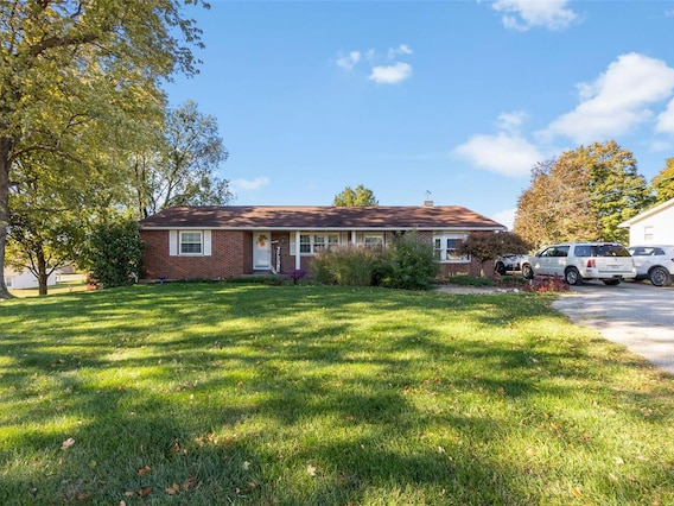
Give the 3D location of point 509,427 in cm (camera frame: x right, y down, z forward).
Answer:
(133, 134, 281)

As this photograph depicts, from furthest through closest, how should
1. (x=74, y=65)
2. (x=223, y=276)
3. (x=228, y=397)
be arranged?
1. (x=223, y=276)
2. (x=74, y=65)
3. (x=228, y=397)

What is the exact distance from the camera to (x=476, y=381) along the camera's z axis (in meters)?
3.71

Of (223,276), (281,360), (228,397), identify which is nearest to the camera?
(228,397)

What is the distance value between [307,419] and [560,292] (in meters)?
10.9

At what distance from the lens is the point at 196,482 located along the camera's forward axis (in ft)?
7.36

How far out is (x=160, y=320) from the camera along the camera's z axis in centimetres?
690

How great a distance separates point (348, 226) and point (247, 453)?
15.6m

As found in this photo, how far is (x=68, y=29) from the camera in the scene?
36.3ft

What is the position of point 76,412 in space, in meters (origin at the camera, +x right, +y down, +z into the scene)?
(-2.21, 1.35, 3.14)

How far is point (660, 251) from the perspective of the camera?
13736 millimetres

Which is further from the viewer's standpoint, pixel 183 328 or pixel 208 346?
pixel 183 328

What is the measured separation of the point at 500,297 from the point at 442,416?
283 inches

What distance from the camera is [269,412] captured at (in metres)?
3.06

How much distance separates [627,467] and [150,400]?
3677 mm

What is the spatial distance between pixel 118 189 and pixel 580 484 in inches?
553

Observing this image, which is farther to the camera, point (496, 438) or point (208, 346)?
point (208, 346)

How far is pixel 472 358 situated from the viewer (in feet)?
14.5

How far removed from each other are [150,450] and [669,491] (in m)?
3.27

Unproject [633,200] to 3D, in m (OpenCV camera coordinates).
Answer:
(28.09, -5.00, 34.56)

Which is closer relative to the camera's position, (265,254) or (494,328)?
(494,328)

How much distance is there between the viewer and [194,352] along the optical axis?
4.81 m

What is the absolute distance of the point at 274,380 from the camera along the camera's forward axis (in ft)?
12.3
